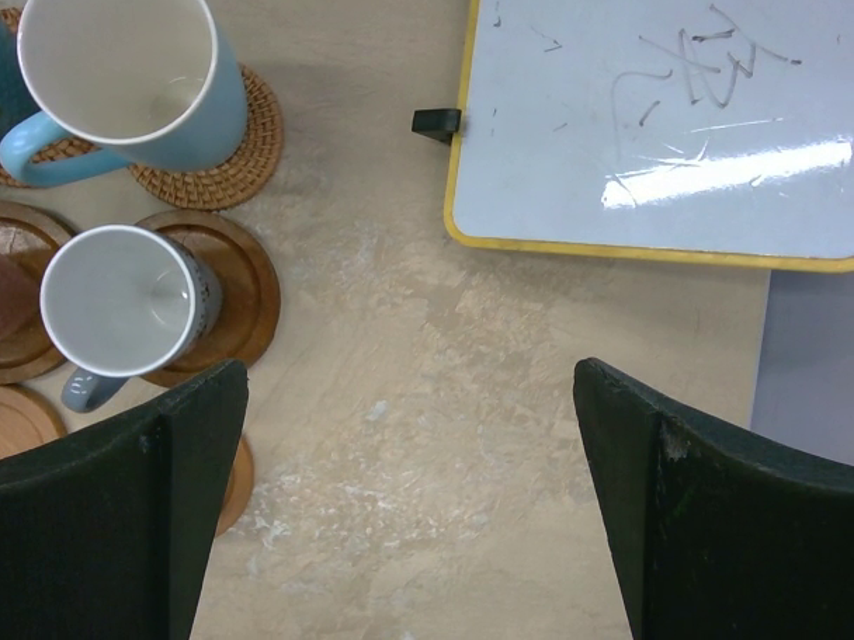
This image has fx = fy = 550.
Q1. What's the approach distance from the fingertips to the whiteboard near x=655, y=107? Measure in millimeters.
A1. 169 millimeters

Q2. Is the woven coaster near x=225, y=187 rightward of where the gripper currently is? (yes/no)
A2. no

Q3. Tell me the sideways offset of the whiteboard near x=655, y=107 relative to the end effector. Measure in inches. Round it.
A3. right 5 inches

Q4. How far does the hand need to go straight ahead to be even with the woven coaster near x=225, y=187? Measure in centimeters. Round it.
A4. 19 centimeters

